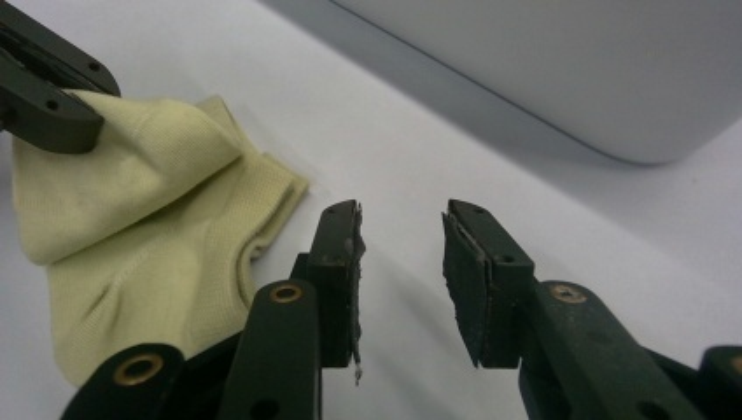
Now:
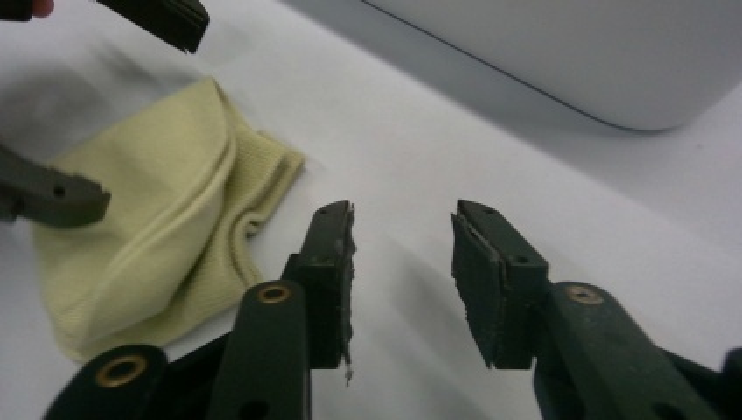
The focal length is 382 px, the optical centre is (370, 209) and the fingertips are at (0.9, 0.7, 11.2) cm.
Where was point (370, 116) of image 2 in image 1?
[374, 139]
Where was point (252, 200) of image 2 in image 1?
[259, 225]
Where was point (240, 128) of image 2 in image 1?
[247, 151]
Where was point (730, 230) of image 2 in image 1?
[723, 265]
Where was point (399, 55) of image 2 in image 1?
[404, 78]
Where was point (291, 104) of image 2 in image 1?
[296, 125]
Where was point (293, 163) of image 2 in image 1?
[298, 189]
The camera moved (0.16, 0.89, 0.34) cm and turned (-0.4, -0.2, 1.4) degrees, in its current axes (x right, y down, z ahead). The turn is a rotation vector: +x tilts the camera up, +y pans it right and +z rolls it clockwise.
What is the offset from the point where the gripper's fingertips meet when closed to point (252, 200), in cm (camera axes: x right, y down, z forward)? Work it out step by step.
In image 1: (259, 225)
Lens distortion: small
Without the rotation = (259, 225) rotated by (0.4, 0.2, -1.4) degrees = (261, 225)
Parallax in y = 225 − 200 = 25 px
Pixels from centre = 225 − 209 = 16 px
Depth = (focal length × move down − pixels from centre × move ahead) / parallax = (382 × 0.89 − 16 × 0.34) / 25 = (339.98 − 5.44) / 25 = 334.54 / 25 = 13.4 cm
Right of the camera = (x − centre x) × depth / focal length = (252 − 370) × 13.4 / 382 = -4.1 cm
Down from the camera = (y − centre y) × depth / focal length = (200 − 209) × 13.4 / 382 = -0.3 cm
From the fingertips = (right, down, depth) − fingertips = (-4.1, -0.3, 13.4) − (0.9, 0.7, 11.2) = (-5.0, -1.0, 2.2) cm
Would closing now pinch that exact spot? no
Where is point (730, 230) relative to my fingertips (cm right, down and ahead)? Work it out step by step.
In image 1: (723, 265)
Lens distortion: small
Without the rotation = (723, 265) rotated by (0.4, 0.2, -1.4) degrees = (726, 254)
Parallax in y = 254 − 230 = 24 px
Pixels from centre = 254 − 209 = 45 px
Depth = (focal length × move down − pixels from centre × move ahead) / parallax = (382 × 0.89 − 45 × 0.34) / 24 = (339.98 − 15.3) / 24 = 324.68 / 24 = 13.5 cm
Right of the camera ≈ 12.9 cm
Down from the camera ≈ 0.7 cm
From the fingertips = (right, down, depth) − fingertips = (12.9, 0.7, 13.5) − (0.9, 0.7, 11.2) = (12.0, 0.0, 2.3) cm
Would closing now pinch that exact spot? no
